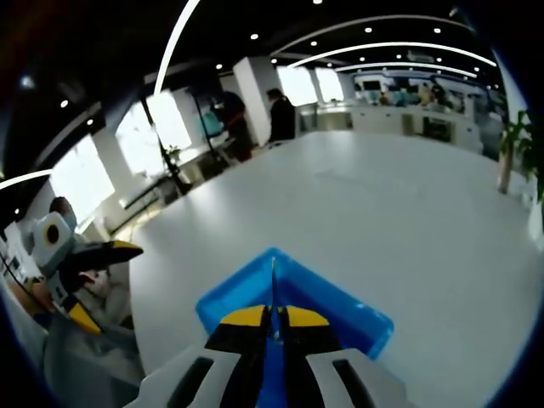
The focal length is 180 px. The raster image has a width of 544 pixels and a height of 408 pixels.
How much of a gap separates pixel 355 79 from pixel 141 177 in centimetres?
689.6

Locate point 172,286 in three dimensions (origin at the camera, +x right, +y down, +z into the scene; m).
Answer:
(-0.193, 0.131, 0.283)

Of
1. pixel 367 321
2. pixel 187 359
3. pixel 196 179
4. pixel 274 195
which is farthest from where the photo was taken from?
pixel 196 179

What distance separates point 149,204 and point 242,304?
157.53 inches

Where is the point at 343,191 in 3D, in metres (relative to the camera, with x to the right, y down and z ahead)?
(0.159, -0.059, 0.387)

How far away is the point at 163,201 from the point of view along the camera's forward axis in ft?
6.491

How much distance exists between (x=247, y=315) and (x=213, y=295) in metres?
0.120

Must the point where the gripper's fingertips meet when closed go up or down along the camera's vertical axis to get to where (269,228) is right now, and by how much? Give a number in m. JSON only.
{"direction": "up", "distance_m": 0.041}

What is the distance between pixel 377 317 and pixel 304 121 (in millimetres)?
1790

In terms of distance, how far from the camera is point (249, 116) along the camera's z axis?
365.1cm

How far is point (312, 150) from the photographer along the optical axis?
72.3cm

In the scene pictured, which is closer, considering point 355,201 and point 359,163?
point 355,201

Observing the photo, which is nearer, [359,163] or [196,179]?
[359,163]

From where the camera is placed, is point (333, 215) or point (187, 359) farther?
point (333, 215)

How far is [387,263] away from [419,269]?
0.052 meters

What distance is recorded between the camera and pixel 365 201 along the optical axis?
1.101 ft

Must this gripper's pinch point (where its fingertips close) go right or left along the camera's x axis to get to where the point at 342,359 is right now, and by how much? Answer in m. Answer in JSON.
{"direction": "right", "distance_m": 0.021}

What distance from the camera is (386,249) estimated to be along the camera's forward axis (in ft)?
0.751

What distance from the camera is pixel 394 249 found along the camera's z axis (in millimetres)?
222

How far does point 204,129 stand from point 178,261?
170.0cm

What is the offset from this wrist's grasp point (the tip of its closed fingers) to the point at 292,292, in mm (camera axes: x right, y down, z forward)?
(20, 34, 89)

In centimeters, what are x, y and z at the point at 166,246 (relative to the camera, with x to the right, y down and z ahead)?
(-28.5, 7.5, 41.1)

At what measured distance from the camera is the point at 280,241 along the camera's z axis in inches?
12.33

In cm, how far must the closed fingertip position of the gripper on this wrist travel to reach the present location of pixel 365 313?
7.8

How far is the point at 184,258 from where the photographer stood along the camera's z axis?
343mm

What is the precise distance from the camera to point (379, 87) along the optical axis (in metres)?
3.223

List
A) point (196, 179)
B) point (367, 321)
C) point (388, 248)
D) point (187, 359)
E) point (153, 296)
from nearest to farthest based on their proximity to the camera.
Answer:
1. point (187, 359)
2. point (367, 321)
3. point (388, 248)
4. point (153, 296)
5. point (196, 179)
